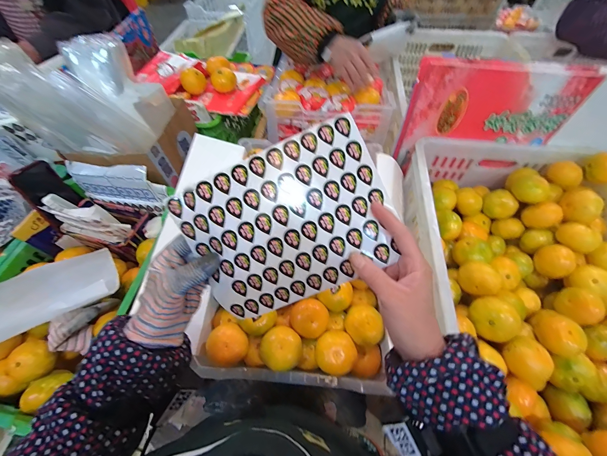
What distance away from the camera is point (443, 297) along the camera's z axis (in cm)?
41.2

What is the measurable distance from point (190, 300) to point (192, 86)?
0.77 metres

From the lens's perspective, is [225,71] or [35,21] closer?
[225,71]

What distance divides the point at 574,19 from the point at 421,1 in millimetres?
833

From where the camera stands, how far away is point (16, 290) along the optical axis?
476 mm

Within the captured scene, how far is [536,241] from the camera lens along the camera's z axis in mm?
576

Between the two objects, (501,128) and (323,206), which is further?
(501,128)

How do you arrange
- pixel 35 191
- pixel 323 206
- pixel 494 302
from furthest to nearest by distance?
pixel 35 191
pixel 494 302
pixel 323 206

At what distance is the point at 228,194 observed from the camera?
0.905ft

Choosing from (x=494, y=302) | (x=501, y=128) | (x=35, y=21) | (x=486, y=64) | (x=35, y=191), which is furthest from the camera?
(x=35, y=21)

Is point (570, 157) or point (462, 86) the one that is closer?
point (462, 86)

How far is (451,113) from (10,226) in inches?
42.18

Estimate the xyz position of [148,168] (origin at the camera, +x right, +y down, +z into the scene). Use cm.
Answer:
(-35.7, -13.6, 59.9)

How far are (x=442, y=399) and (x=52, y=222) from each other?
2.745ft

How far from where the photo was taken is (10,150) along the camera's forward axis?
633 mm

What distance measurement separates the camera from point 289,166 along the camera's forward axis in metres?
0.28

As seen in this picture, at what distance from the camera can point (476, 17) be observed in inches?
56.79

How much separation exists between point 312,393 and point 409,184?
22.10 inches

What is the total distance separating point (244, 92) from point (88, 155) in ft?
1.55

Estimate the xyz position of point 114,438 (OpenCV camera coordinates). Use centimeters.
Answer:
(-19.8, 22.1, 27.3)

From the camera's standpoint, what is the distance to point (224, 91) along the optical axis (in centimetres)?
84.3

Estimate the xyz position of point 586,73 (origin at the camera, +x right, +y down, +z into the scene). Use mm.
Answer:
(535, -291, 492)

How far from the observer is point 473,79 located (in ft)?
1.71
